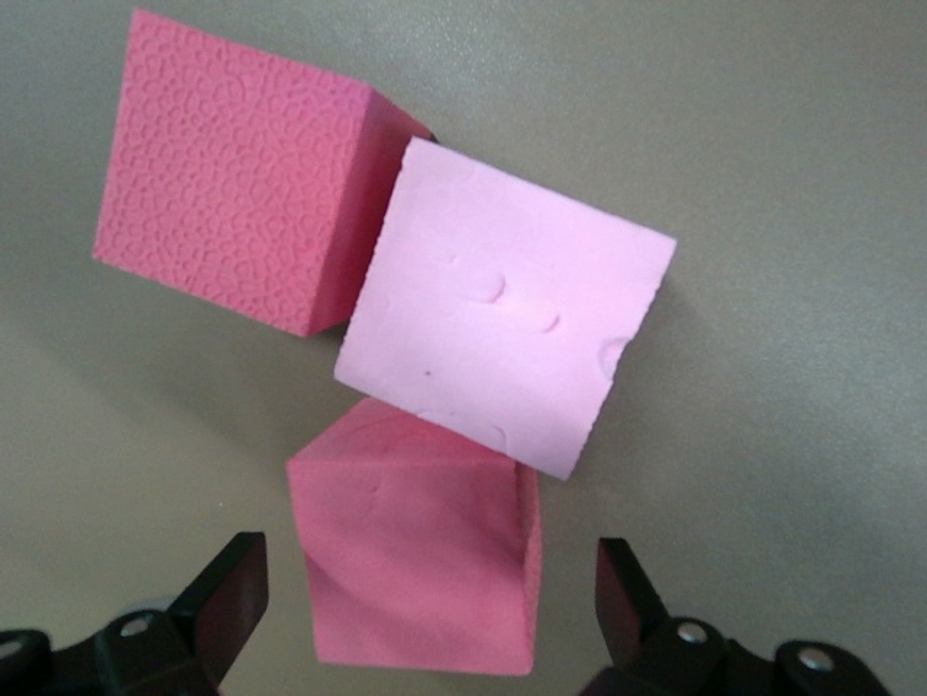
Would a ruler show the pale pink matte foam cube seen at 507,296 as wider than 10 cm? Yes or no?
No

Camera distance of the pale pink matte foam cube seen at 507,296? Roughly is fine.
The pale pink matte foam cube seen at 507,296 sits about 13 cm away.

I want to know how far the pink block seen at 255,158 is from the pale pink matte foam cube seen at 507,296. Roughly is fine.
I get 7 cm.

